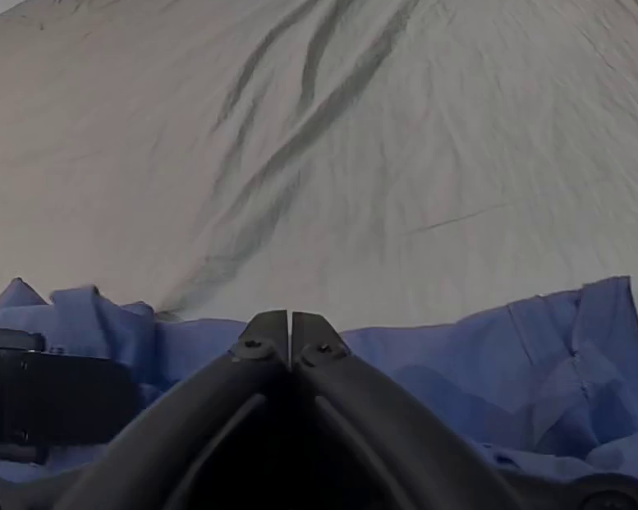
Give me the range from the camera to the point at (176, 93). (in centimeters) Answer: Depth: 48.2 cm.
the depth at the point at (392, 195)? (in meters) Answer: The point at (392, 195) sits about 0.308 m away.
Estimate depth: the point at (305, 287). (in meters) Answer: 0.288 m, roughly.
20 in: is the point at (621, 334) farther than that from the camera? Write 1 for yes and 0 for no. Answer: 0
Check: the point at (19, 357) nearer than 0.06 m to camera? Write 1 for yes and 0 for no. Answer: 0
